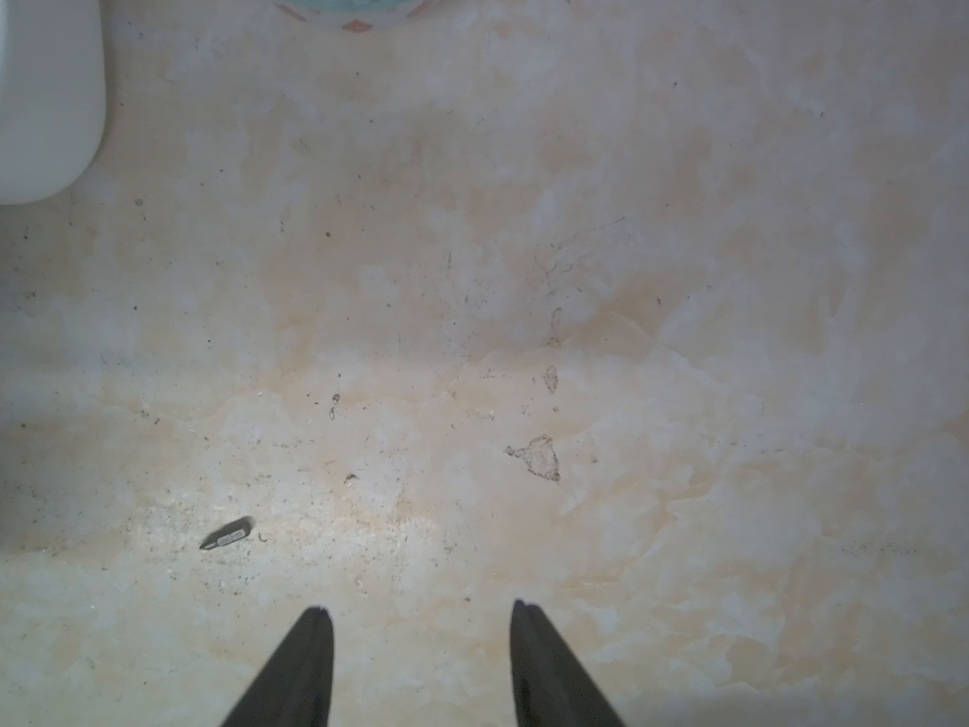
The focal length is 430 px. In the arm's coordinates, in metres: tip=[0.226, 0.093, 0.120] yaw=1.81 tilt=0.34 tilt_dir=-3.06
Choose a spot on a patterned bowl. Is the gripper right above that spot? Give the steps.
Patterned bowl: pixel (387, 1)
Where the gripper would land: (424, 449)
Error right in the picture ≈ -0.014 m
Error up in the picture ≈ 0.149 m
Picture right, in the arm's axes = (cos(yaw), sin(yaw)) = (cos(1.81), sin(1.81)) = (-0.237, 0.972)
Picture up, in the arm's axes = (-sin(yaw), cos(yaw)) = (-0.972, -0.237)
Move = error right × picture right + error up × picture up = -0.014 × (-0.237, 0.972) + 0.149 × (-0.972, -0.237) = (-0.142, -0.049) m
Goal = tip + move = (0.226, 0.093) + (-0.142, -0.049) = (0.084, 0.044) m
Length of the move = √((-0.142)² + (-0.049)²) = 0.150 m
Lined up (within 0.02 m)? 0.150 ≥ 0.02, so no
